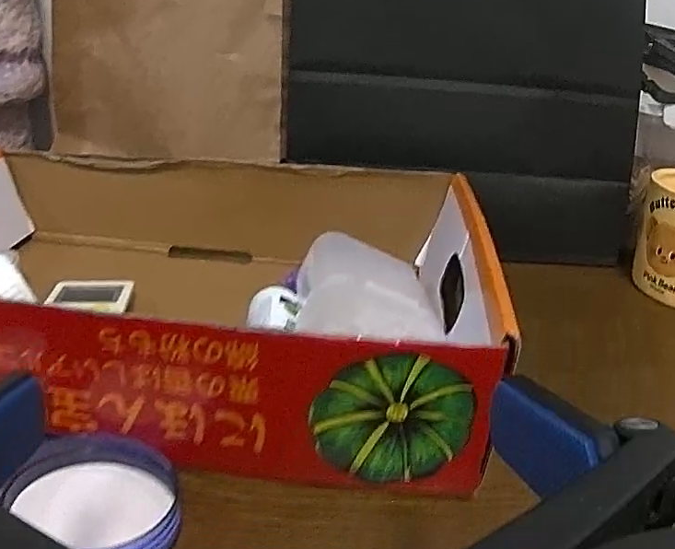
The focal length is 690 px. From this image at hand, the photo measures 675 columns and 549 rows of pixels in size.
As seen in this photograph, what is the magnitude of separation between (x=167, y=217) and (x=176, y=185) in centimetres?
2.5

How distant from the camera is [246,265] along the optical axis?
17.99 inches

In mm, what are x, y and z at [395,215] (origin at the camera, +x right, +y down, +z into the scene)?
(38, -38, 446)

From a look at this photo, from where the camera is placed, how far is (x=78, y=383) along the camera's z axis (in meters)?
0.25

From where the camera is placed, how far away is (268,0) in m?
0.49

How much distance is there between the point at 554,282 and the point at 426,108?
15.0 centimetres

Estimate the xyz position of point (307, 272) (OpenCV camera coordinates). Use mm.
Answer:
(-15, -1, 342)

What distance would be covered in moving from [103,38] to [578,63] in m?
0.37

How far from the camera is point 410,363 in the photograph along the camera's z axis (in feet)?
0.76

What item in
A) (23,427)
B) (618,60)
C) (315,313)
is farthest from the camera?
(618,60)

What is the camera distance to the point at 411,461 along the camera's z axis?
250 millimetres

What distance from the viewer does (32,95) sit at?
1.676ft

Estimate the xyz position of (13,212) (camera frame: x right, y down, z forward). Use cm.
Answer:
(-23.2, -4.2, 45.1)

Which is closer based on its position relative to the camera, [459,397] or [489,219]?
[459,397]

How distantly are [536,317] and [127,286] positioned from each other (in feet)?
0.80

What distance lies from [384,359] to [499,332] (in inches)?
1.68

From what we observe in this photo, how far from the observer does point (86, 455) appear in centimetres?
25.0

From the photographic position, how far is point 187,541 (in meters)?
0.23

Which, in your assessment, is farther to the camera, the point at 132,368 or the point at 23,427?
the point at 132,368

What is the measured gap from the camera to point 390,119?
465 mm

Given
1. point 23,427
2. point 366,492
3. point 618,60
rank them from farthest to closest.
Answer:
point 618,60
point 366,492
point 23,427

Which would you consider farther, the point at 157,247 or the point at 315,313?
the point at 157,247

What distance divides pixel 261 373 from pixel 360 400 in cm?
3.6
